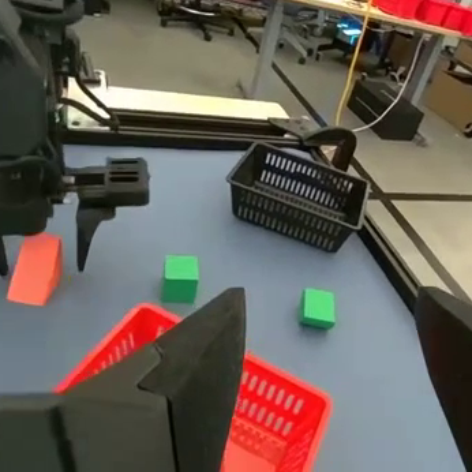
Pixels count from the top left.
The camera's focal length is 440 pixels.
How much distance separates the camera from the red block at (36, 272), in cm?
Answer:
It's roughly 35.4 cm from the lens.
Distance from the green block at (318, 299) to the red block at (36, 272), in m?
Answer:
approx 0.240 m
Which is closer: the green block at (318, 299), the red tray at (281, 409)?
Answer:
The red tray.
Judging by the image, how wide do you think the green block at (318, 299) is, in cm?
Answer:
Approximately 3.2 cm.
